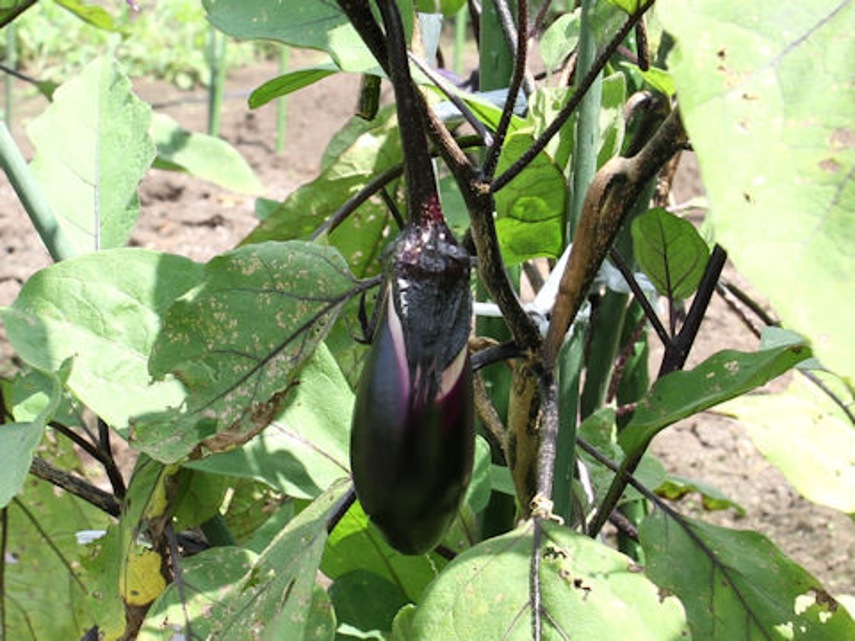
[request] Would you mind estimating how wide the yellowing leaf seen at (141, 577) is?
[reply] 22 millimeters.
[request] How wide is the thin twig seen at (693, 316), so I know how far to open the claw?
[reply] 8 millimeters.
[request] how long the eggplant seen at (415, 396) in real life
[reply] 123 millimeters.
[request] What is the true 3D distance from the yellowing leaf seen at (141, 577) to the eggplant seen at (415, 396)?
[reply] 306 millimeters.
